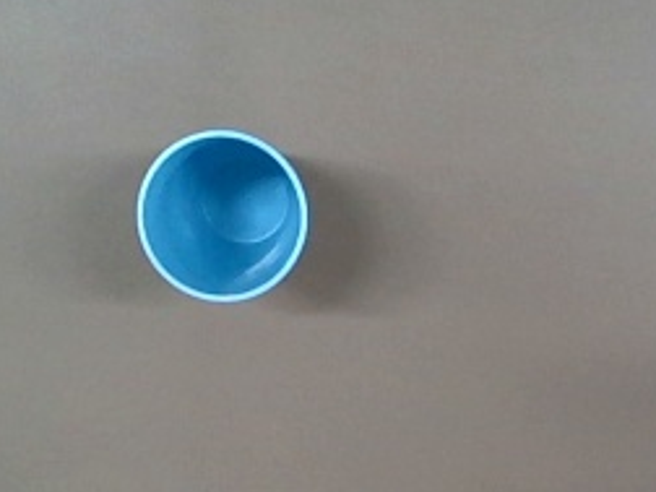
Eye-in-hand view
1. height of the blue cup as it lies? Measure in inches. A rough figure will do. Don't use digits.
three inches
